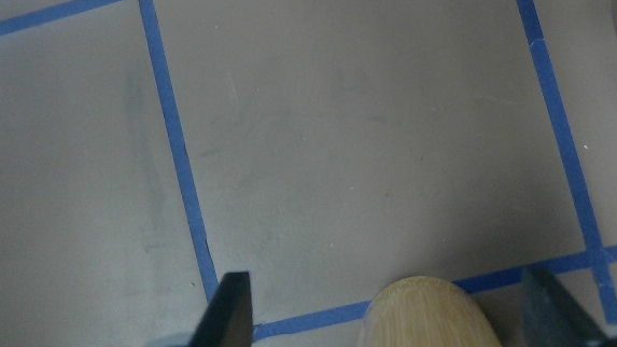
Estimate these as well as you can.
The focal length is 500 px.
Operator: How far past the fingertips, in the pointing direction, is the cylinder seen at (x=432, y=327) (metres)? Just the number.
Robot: 0.074
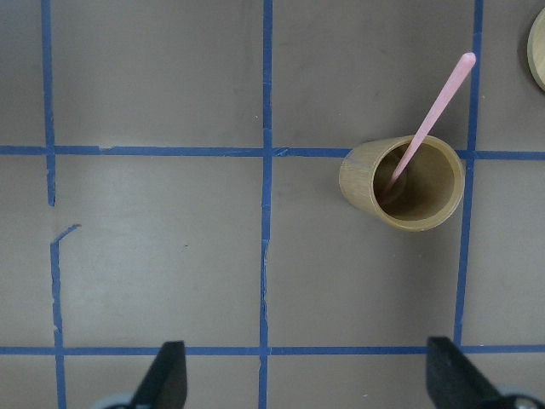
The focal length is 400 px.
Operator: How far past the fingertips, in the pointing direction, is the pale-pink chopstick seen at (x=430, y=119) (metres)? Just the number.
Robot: 0.151
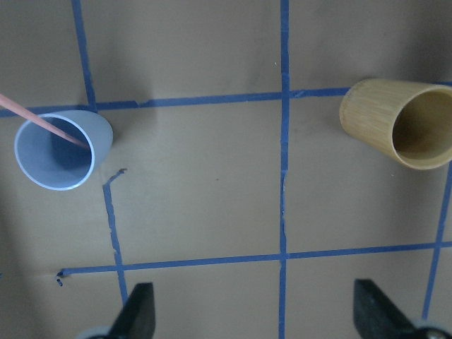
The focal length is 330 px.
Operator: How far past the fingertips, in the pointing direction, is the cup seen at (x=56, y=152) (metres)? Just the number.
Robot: 0.230
